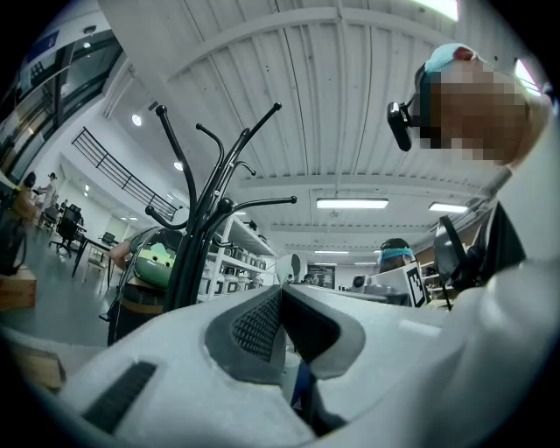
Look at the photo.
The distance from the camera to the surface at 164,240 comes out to 0.6 meters.
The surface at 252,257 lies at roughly 2.2 meters from the camera.
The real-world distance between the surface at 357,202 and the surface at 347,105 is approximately 1.3 meters.
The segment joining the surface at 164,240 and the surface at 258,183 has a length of 1.8 meters.
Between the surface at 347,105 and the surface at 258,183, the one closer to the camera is the surface at 347,105.
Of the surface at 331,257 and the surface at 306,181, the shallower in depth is the surface at 306,181.
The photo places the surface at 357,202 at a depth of 1.9 meters.
